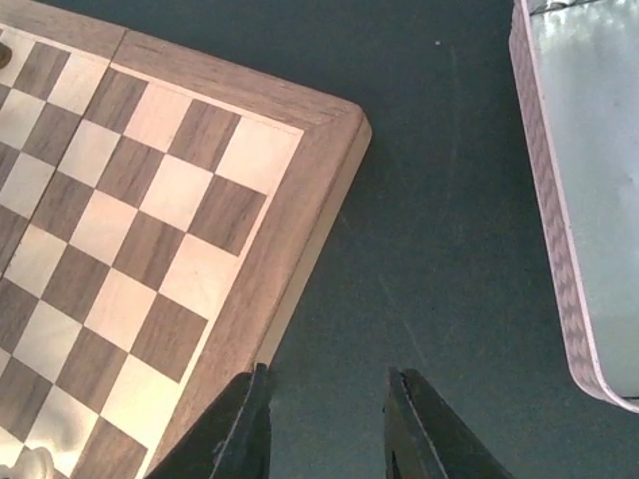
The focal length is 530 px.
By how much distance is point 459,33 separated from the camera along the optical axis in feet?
0.830

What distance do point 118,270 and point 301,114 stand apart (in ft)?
0.376

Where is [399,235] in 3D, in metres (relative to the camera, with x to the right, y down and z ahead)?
(0.036, -0.002, 0.243)

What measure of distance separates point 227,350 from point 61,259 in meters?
0.102

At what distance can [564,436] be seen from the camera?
211 mm

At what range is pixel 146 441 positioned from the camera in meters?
0.232

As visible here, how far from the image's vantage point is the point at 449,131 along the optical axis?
246 millimetres

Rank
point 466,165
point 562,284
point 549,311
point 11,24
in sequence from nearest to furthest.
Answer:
point 562,284
point 549,311
point 466,165
point 11,24

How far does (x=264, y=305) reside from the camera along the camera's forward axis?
22.8 centimetres

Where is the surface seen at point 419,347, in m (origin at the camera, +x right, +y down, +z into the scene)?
(0.043, 0.047, 0.232)

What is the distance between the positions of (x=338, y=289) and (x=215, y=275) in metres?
0.056

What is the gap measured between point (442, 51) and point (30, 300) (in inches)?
9.37

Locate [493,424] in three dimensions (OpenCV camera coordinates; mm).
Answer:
(71, 75, 218)

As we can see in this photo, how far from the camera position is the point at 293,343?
0.247 metres

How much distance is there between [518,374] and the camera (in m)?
0.219

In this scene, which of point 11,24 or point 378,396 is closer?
point 378,396

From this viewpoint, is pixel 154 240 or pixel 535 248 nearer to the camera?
pixel 535 248

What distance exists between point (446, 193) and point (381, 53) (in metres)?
0.080

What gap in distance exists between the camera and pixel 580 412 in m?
0.211

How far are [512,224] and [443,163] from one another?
41 millimetres

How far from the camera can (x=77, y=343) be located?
0.250 metres

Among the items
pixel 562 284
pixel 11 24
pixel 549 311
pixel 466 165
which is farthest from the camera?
pixel 11 24

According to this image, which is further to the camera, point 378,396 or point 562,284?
point 378,396
